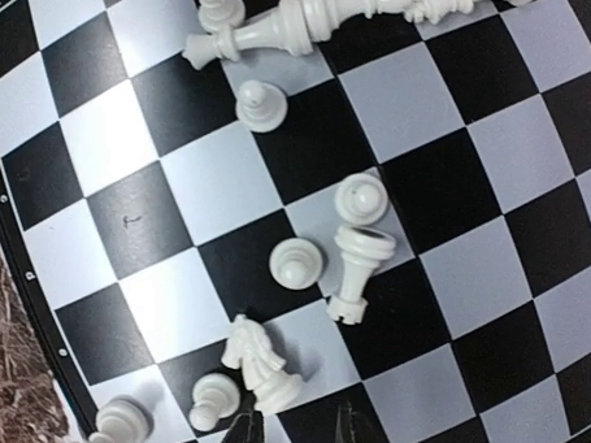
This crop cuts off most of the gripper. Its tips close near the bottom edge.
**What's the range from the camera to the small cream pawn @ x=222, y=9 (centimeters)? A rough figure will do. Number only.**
13

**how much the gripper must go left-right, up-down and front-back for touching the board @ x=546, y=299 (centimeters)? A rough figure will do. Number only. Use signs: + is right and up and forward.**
(8, 0, 5)

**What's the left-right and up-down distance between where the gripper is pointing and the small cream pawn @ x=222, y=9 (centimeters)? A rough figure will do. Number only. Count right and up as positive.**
(-2, 9)

